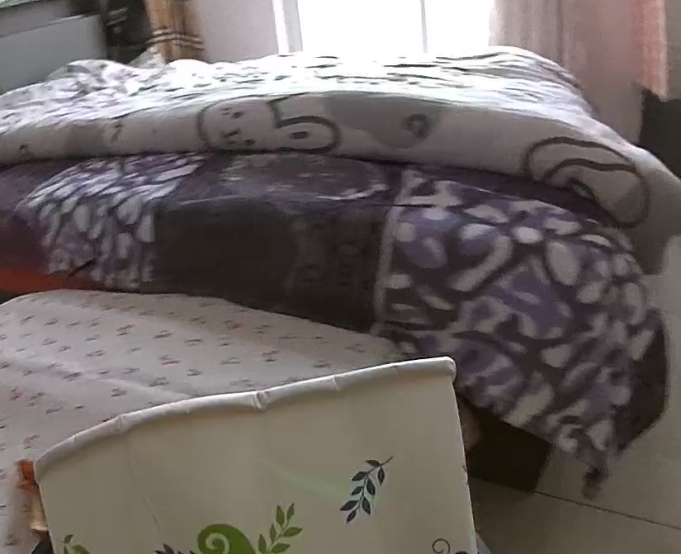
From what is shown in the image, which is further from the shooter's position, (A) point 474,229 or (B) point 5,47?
(B) point 5,47

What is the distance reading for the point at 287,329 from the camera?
18.69 inches

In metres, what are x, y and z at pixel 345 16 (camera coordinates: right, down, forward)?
(0.074, -1.372, 2.417)

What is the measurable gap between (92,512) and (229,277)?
1.557 ft

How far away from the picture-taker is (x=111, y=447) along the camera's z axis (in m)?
0.081

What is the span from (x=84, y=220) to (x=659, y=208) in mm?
704

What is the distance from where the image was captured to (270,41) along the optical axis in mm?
2541

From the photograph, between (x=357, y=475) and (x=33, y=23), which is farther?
(x=33, y=23)

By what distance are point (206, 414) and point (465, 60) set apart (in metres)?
1.583

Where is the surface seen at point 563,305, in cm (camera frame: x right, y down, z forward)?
(19.9, 1.6, 42.4)

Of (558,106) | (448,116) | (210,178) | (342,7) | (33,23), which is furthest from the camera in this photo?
(342,7)

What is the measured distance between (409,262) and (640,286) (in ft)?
0.770

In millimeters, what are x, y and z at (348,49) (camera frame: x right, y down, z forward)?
(81, -1207, 2510)

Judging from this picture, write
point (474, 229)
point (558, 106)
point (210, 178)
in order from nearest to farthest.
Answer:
point (474, 229) → point (210, 178) → point (558, 106)

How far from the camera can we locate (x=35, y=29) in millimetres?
1766

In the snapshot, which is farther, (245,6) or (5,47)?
(245,6)

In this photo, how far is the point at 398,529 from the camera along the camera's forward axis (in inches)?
3.19

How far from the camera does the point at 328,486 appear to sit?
83 millimetres

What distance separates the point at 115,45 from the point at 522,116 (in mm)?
2308

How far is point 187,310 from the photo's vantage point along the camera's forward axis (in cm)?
50.0

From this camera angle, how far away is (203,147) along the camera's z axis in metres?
0.690

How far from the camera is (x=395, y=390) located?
92mm

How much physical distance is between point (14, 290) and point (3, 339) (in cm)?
33.2
